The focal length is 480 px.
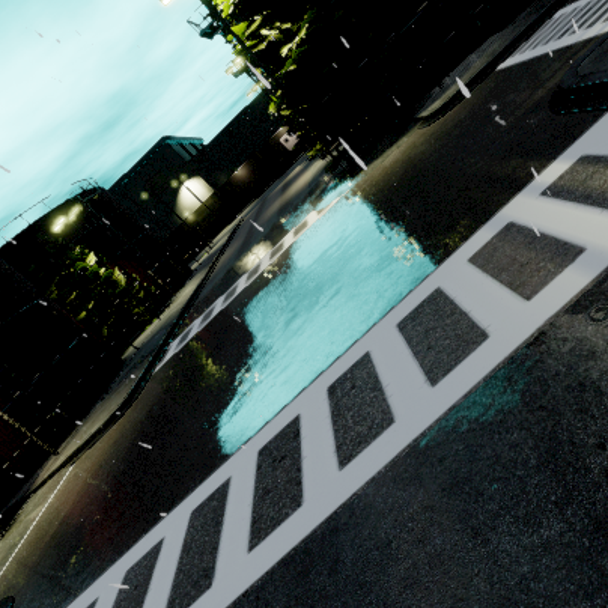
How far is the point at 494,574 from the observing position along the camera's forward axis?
3.37m

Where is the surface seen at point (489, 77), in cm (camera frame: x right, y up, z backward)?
(615, 752, -1462)

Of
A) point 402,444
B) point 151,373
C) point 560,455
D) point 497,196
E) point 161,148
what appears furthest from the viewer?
point 161,148

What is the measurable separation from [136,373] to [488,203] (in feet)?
62.1

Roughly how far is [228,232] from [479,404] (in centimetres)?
6551

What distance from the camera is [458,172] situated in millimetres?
9995

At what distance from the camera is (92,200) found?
44789mm

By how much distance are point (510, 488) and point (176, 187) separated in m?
76.1

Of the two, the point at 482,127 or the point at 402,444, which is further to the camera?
the point at 482,127

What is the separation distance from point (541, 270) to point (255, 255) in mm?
20917

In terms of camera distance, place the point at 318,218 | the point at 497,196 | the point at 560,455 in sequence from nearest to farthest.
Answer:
the point at 560,455 < the point at 497,196 < the point at 318,218

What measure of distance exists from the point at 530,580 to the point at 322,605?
1968 mm

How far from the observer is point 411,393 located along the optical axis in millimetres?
5569

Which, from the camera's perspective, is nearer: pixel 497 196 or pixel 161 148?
pixel 497 196

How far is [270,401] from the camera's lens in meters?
8.78

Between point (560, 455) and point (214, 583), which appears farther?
point (214, 583)

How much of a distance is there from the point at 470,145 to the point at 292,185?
107 feet

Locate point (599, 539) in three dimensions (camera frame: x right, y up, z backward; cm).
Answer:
(180, -141, -296)

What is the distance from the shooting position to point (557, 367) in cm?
410

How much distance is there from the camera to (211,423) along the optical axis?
34.0 ft

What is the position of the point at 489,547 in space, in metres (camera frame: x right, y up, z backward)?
(1.32, -1.69, -3.52)

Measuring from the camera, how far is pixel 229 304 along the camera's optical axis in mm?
19656

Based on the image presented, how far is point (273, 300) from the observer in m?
14.4
